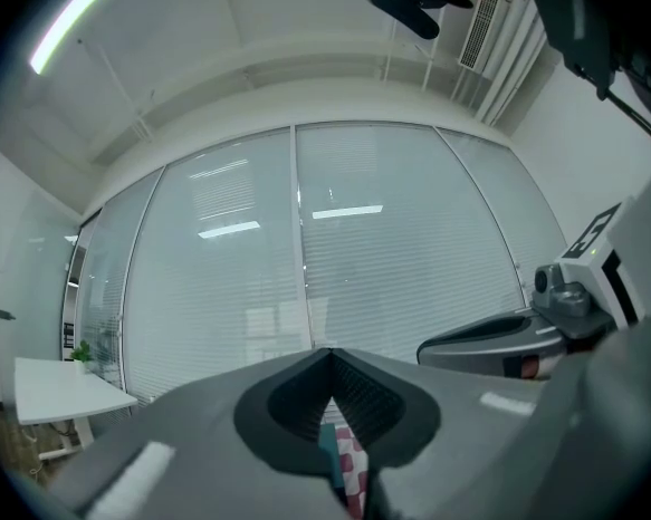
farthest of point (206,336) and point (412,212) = point (412,212)
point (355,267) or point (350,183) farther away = point (350,183)
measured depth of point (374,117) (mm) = 968
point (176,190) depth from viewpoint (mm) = 824
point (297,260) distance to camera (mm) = 630
